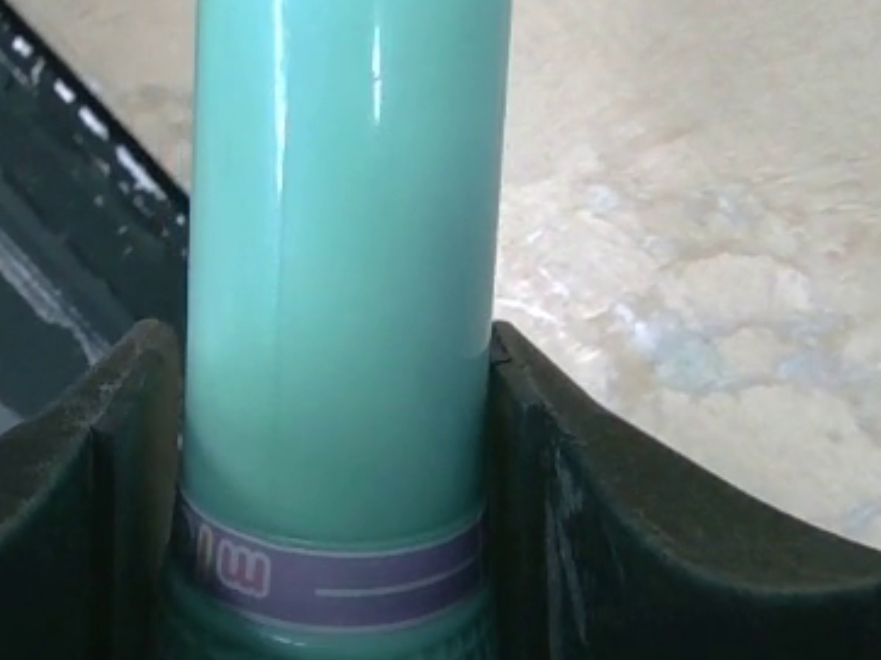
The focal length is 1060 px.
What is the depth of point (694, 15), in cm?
30.2
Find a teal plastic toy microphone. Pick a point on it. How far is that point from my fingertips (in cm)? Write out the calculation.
Where the fingertips would meet: pixel (327, 342), depth: about 15.0 cm
Teal plastic toy microphone: pixel (329, 636), depth: about 10.6 cm
Forward = object depth - fingertip depth = 10.6 - 15.0 = -4.4 cm
Right of the fingertips: about 0.1 cm
Down from the fingertips: about 2.5 cm
Straight-line distance = sqrt(forward^2 + right^2 + down^2) = sqrt((-4.4)^2 + 0.1^2 + 2.5^2) = 5.1 cm
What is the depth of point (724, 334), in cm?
32.8
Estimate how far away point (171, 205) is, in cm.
36.5
